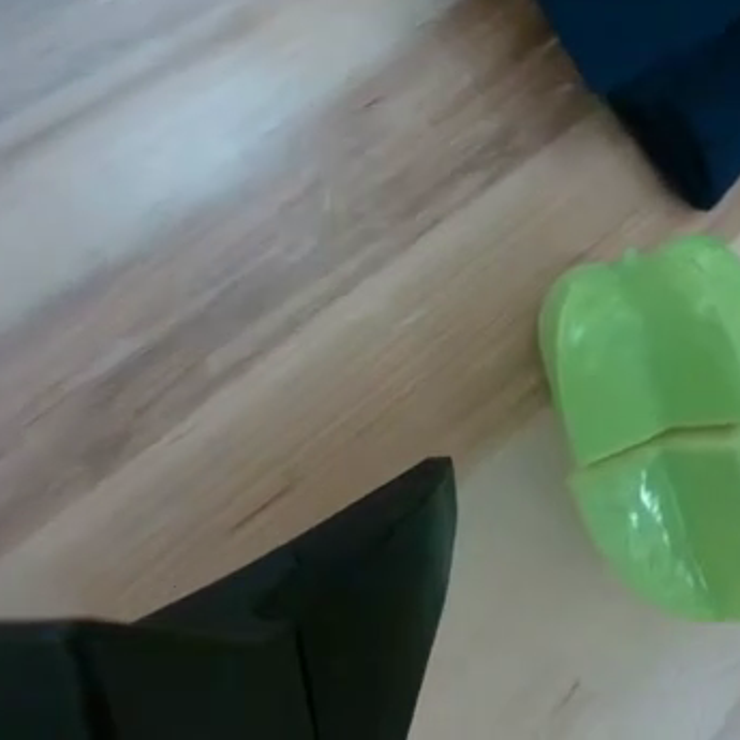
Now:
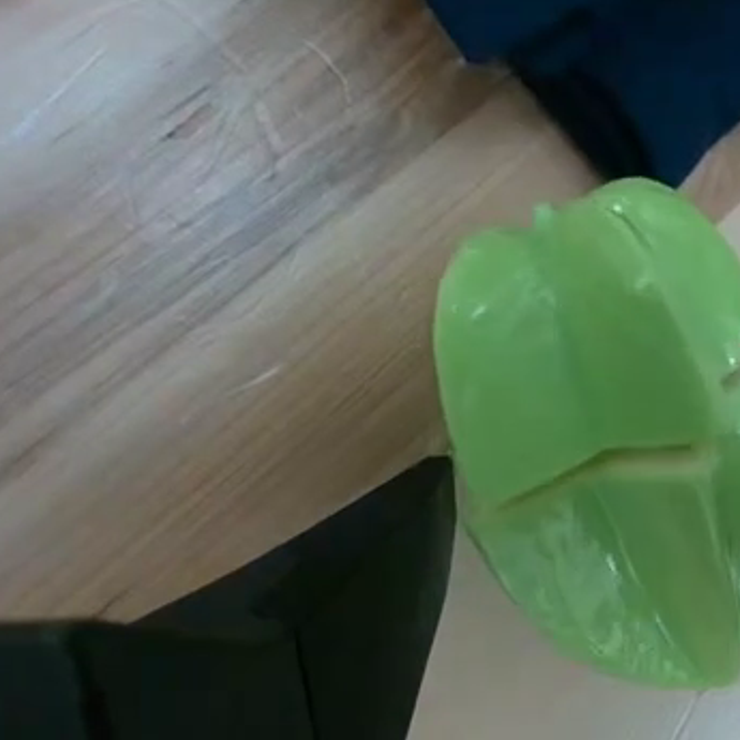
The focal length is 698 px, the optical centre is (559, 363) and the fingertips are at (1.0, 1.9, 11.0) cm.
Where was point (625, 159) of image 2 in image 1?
[689, 172]
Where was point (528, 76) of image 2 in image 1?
[618, 102]
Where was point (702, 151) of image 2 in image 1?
out of view
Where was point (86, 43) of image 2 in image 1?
[298, 60]
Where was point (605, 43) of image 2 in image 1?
[685, 81]
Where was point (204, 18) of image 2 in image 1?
[385, 42]
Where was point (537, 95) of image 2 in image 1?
[621, 118]
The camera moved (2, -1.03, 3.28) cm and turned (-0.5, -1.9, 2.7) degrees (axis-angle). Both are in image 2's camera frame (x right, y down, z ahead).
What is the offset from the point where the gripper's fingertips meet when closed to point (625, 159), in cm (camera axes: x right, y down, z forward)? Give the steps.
In image 1: (689, 172)
Lens distortion: small
Without the rotation = (689, 172) rotated by (0.5, 1.9, -2.7) degrees = (704, 158)
Disparity in x = 704 - 625 = 79 px
Pixels from centre = 704 - 559 = 145 px
Depth = (focal length * move right - pixels from centre * move ahead) / disparity = (698 * 2 - 145 * 3.28) / 79 = (1396 - 475.6) / 79 = 920.4 / 79 = 11.7 cm
Right of the camera = (x - centre x) * depth / focal length = (625 - 559) * 11.7 / 698 = 1.1 cm
Down from the camera = (y - centre y) * depth / focal length = (159 - 363) * 11.7 / 698 = -3.4 cm
Offset = (right, down, depth) - fingertips = (1.1, -3.4, 11.7) - (1.0, 1.9, 11.0) = (0.1, -5.3, 0.7) cm
Between the fingers? no
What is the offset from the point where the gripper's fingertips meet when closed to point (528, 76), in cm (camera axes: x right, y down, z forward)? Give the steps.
In image 1: (618, 102)
Lens distortion: small
Without the rotation = (618, 102) rotated by (0.5, 1.9, -2.7) degrees = (629, 91)
Disparity in x = 629 - 528 = 101 px
Pixels from centre = 629 - 559 = 70 px
Depth = (focal length * move right - pixels from centre * move ahead) / disparity = (698 * 2 - 70 * 3.28) / 101 = (1396 - 229.6) / 101 = 1166.4 / 101 = 11.5 cm
Right of the camera = (x - centre x) * depth / focal length = (528 - 559) * 11.5 / 698 = -0.5 cm
Down from the camera = (y - centre y) * depth / focal length = (76 - 363) * 11.5 / 698 = -4.7 cm
Offset = (right, down, depth) - fingertips = (-0.5, -4.7, 11.5) - (1.0, 1.9, 11.0) = (-1.5, -6.6, 0.5) cm
Between the fingers? no
